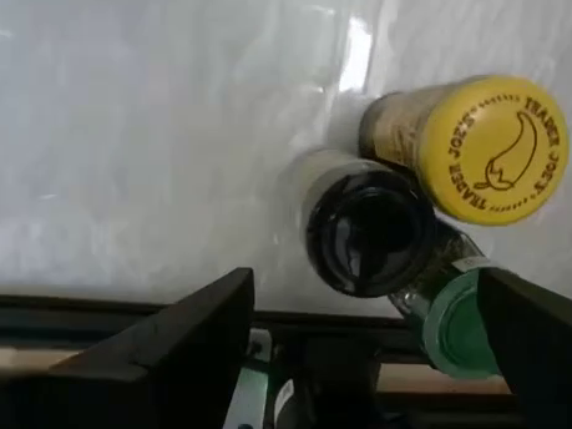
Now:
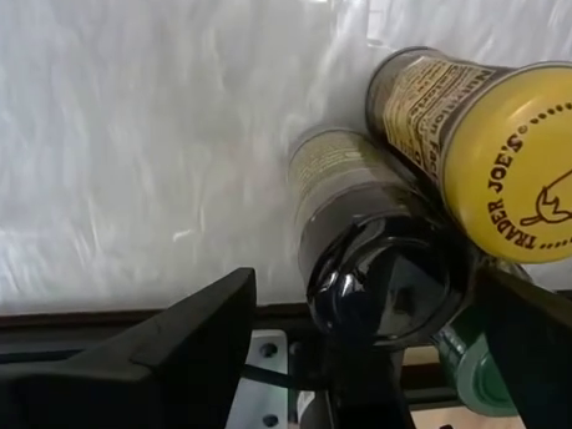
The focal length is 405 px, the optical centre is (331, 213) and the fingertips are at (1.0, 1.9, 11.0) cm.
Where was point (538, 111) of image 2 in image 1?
[484, 99]
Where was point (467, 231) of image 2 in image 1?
[436, 196]
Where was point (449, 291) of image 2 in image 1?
[421, 237]
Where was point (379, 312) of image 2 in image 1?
[362, 254]
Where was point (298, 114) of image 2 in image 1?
[302, 137]
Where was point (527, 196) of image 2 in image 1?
[478, 164]
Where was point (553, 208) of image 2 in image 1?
[499, 178]
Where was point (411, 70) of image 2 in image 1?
[397, 99]
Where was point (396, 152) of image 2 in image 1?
[383, 161]
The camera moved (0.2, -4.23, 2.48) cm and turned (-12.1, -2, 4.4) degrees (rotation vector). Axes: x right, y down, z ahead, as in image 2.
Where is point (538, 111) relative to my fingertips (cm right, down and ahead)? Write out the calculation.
Same point in image 1: (484, 99)
Lens distortion: small
Without the rotation = (484, 99) rotated by (12.1, 2, -4.4) degrees = (502, -17)
Disparity in y = -17 - 111 = -128 px
Pixels from centre = -17 - 213 = -230 px
Depth = (focal length * move down - pixels from centre * move ahead) / disparity = (405 * (-4.23) - (-230) * 2.48) / (-128) = (-1713.15 - (-570.4)) / (-128) = -1142.75 / (-128) = 8.9 cm
Right of the camera = (x - centre x) * depth / focal length = (538 - 331) * 8.9 / 405 = 4.5 cm
Down from the camera = (y - centre y) * depth / focal length = (111 - 213) * 8.9 / 405 = -2.2 cm
Offset = (right, down, depth) - fingertips = (4.5, -2.2, 8.9) - (1.0, 1.9, 11.0) = (3.5, -4.1, -2.1) cm
Between the fingers? no
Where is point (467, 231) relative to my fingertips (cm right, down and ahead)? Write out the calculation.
Same point in image 1: (436, 196)
Lens distortion: small
Without the rotation = (436, 196) rotated by (12.1, 2, -4.4) degrees = (450, 99)
Disparity in y = 99 - 231 = -132 px
Pixels from centre = 99 - 213 = -114 px
Depth = (focal length * move down - pixels from centre * move ahead) / disparity = (405 * (-4.23) - (-114) * 2.48) / (-132) = (-1713.15 - (-282.72)) / (-132) = -1430.43 / (-132) = 10.8 cm
Right of the camera = (x - centre x) * depth / focal length = (467 - 331) * 10.8 / 405 = 3.6 cm
Down from the camera = (y - centre y) * depth / focal length = (231 - 213) * 10.8 / 405 = 0.5 cm
Offset = (right, down, depth) - fingertips = (3.6, 0.5, 10.8) - (1.0, 1.9, 11.0) = (2.6, -1.4, -0.2) cm
Between the fingers? maybe
